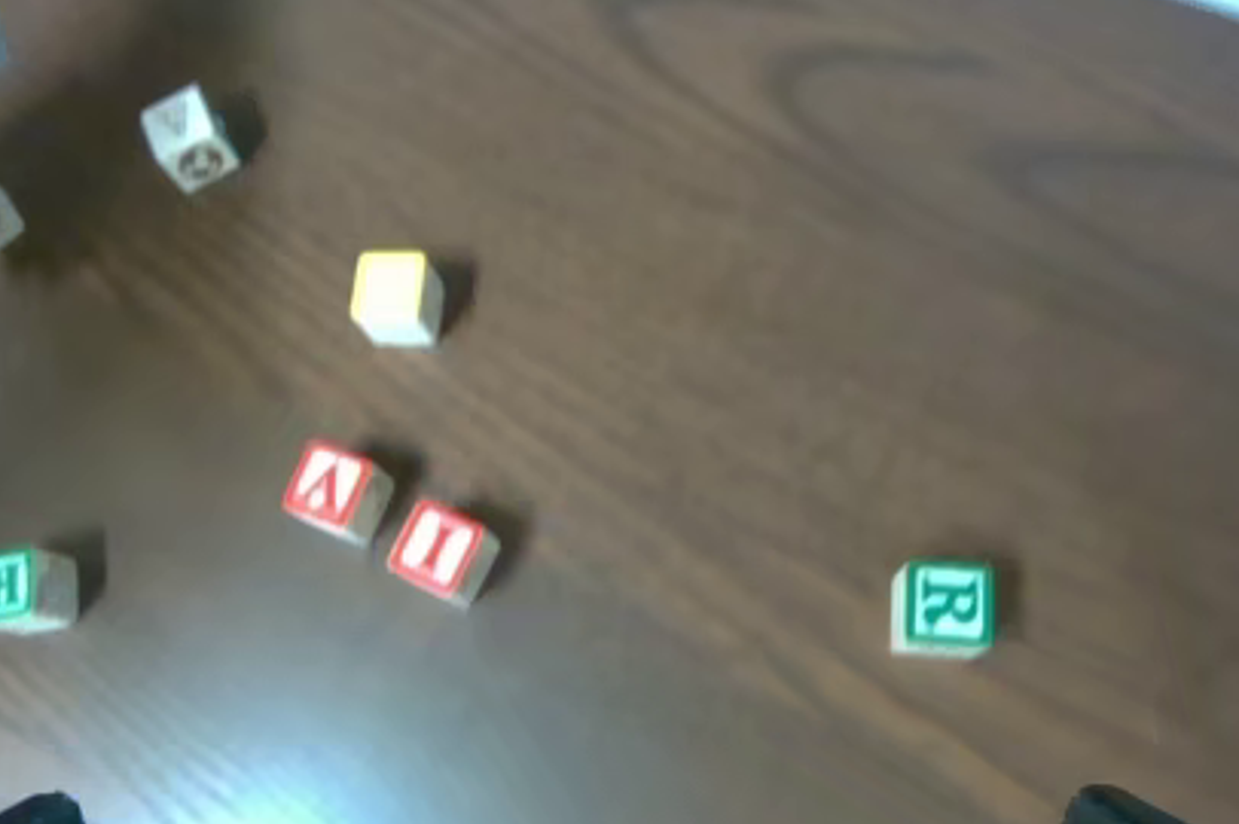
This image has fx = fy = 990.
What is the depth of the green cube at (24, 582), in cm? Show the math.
True span ~ 3.7 cm
Opposite edges: (24, 547), (24, 633)
Span in pixels = 633 - 547 = 86 px
Distance from the camera = focal length * true span / span in pixels = 990 * 3.7 / 86 = 42.6 cm
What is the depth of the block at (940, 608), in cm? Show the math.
True span ~ 3.4 cm
Opposite edges: (892, 608), (993, 608)
Span in pixels = 993 - 892 = 101 px
Distance from the camera = focal length * true span / span in pixels = 990 * 3.4 / 101 = 33.3 cm
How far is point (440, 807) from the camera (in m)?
0.393
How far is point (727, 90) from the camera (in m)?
0.449
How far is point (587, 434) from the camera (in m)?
0.420
